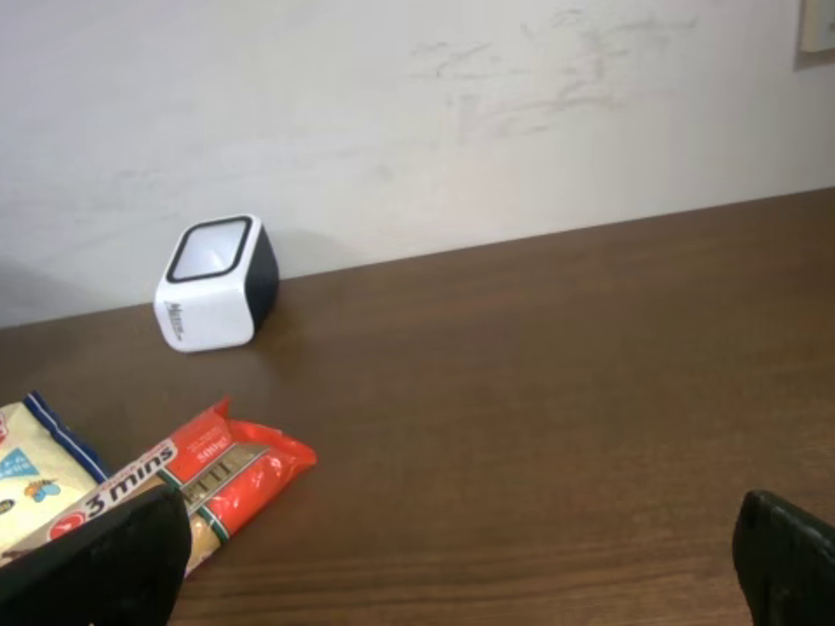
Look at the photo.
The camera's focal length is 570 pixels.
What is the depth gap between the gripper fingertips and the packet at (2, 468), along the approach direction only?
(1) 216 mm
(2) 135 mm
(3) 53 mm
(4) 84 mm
1
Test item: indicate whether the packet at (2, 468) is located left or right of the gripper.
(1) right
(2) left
2
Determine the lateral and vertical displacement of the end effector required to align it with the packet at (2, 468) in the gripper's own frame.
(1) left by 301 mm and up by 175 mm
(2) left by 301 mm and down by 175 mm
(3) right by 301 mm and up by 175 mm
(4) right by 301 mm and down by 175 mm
2
